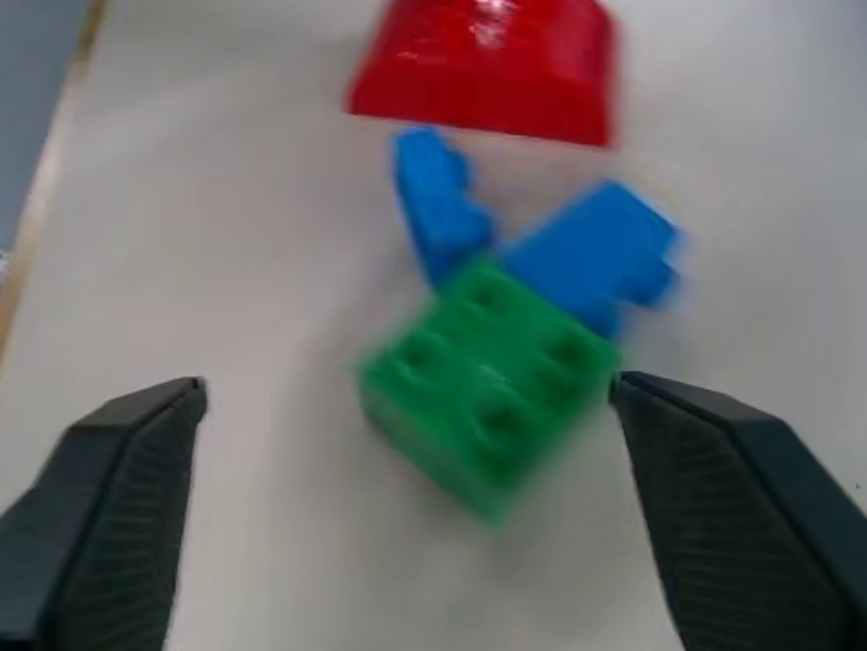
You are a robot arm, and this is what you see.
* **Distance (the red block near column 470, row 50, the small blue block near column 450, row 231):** 5 cm
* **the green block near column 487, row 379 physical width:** 3 cm
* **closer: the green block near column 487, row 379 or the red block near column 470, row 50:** the green block
